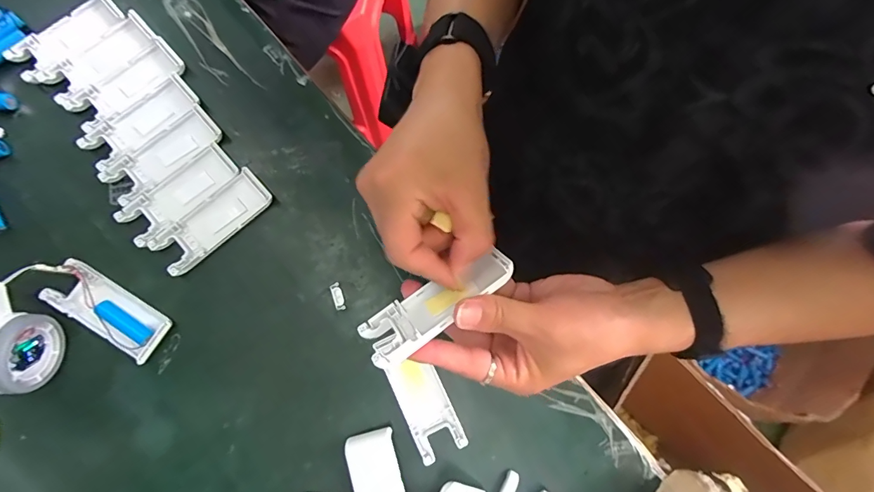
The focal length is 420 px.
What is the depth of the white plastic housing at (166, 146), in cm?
37.4
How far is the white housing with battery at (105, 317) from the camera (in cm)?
34.5
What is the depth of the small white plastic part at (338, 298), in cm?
36.5
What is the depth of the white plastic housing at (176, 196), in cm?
36.9
